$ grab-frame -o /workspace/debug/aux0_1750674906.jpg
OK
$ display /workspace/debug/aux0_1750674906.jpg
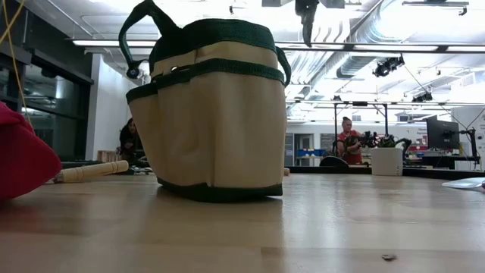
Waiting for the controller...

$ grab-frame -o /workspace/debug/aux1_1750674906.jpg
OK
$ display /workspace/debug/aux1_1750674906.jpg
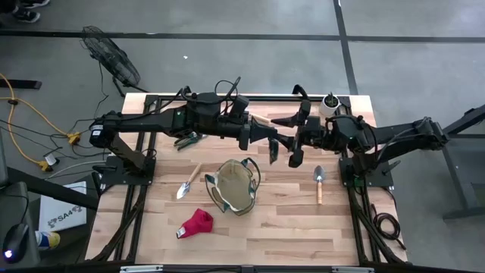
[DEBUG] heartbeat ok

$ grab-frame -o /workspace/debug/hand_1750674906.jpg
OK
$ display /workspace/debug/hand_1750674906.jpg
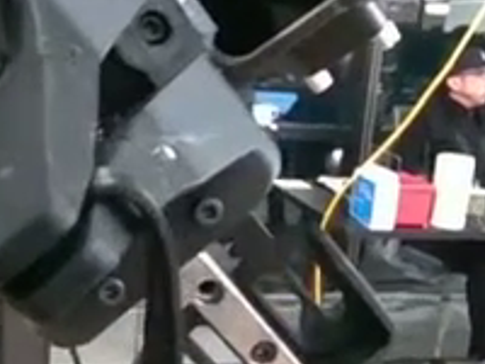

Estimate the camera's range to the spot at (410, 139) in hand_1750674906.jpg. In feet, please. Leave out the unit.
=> 9.5
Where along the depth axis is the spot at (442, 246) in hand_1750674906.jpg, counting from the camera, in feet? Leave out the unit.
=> 10.1
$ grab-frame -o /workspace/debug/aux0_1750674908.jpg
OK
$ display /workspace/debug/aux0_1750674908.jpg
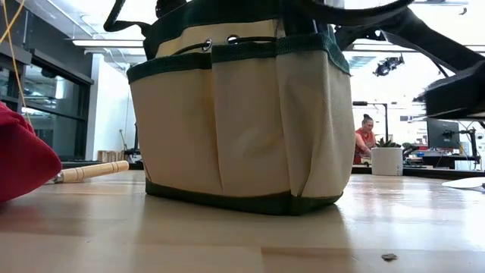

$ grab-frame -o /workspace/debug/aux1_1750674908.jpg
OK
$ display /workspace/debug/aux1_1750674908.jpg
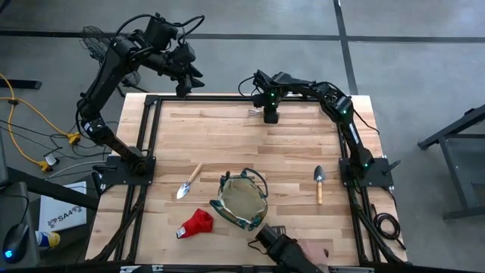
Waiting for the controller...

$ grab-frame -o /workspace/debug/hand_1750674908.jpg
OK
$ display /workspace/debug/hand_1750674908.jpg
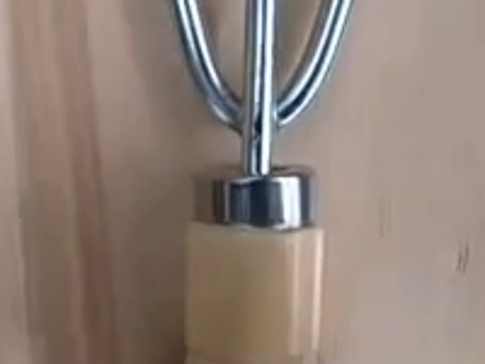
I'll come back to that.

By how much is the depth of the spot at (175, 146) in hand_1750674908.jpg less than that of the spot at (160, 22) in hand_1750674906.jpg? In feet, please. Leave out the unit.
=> 0.2
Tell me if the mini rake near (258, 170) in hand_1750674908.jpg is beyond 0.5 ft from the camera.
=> No
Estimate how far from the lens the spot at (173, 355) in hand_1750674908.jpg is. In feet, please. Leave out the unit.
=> 0.3
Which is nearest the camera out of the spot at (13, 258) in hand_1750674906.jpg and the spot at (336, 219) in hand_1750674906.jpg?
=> spot at (13, 258) in hand_1750674906.jpg
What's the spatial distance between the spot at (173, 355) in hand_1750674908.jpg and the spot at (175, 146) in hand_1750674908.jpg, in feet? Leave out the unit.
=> 0.1
